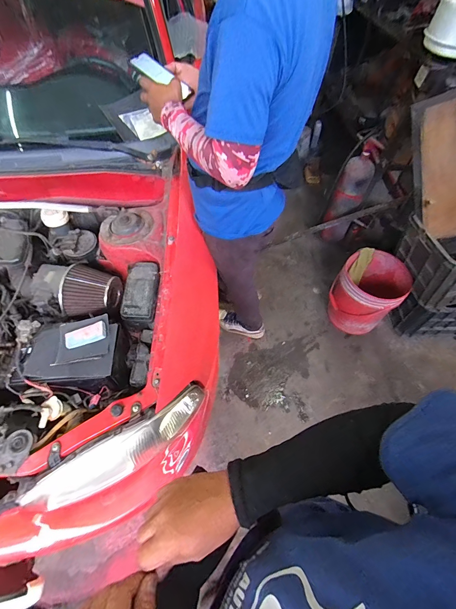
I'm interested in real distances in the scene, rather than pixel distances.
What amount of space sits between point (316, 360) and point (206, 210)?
1033 millimetres

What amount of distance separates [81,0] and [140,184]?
1469mm

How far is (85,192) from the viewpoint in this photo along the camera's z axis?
1.03 m

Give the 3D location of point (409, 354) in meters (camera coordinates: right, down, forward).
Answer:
(1.005, 0.275, 1.622)

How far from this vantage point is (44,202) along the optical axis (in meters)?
1.00

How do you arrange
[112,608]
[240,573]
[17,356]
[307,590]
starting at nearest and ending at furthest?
[307,590] → [112,608] → [240,573] → [17,356]

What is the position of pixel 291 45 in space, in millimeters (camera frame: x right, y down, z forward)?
(102, -415, 471)

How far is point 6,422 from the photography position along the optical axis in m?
0.75

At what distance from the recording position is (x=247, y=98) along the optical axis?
0.50 metres

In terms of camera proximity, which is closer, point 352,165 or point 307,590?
point 307,590

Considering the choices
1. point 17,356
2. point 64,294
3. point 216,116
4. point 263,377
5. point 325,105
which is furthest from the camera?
point 325,105

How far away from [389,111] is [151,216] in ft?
4.99

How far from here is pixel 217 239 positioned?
909 millimetres

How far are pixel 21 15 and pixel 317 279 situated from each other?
7.455 ft

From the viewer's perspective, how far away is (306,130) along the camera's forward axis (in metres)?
2.29

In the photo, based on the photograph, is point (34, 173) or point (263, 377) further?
point (263, 377)

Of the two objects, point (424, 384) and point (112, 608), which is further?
point (424, 384)

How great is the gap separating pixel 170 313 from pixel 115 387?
0.26 m

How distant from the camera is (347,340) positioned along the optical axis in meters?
1.63

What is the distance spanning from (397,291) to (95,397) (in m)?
1.52

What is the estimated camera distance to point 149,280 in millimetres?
867

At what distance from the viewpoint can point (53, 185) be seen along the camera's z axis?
3.298ft

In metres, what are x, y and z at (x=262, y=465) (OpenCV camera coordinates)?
(0.040, 0.187, 0.341)
